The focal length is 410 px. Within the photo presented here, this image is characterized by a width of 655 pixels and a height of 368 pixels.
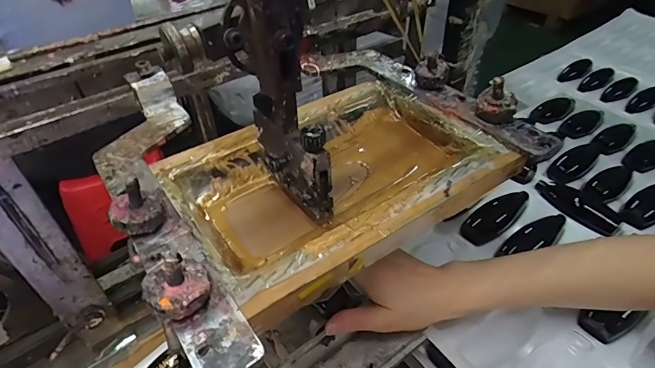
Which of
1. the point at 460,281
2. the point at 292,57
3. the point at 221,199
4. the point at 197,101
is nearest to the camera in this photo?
the point at 292,57

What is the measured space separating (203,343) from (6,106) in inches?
11.19

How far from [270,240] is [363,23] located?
294 mm

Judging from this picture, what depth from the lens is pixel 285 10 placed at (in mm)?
225

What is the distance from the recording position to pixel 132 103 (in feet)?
1.16

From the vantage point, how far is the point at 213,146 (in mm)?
331

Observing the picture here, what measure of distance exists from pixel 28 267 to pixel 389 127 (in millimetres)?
389

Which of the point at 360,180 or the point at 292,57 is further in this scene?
the point at 360,180

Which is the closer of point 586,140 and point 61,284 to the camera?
point 61,284

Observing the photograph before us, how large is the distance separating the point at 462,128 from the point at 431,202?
0.09m

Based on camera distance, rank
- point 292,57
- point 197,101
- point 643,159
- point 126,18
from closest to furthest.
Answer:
point 292,57 < point 197,101 < point 643,159 < point 126,18

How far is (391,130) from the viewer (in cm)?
37.8

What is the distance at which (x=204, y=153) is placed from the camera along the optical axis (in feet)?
1.07

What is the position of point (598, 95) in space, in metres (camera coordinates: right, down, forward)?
(0.568, -0.186, 0.862)

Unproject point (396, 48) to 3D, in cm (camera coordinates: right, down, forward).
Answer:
(9.6, -18.9, 57.3)

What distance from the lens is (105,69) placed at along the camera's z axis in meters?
0.37

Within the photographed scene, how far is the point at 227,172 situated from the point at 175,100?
0.10 meters

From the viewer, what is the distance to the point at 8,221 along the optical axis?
1.262 ft

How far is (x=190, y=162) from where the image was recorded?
31.8 centimetres

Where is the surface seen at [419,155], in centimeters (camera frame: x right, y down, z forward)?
(8.0, -2.5, 35.6)

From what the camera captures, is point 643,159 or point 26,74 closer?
point 26,74

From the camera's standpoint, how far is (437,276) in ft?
1.21
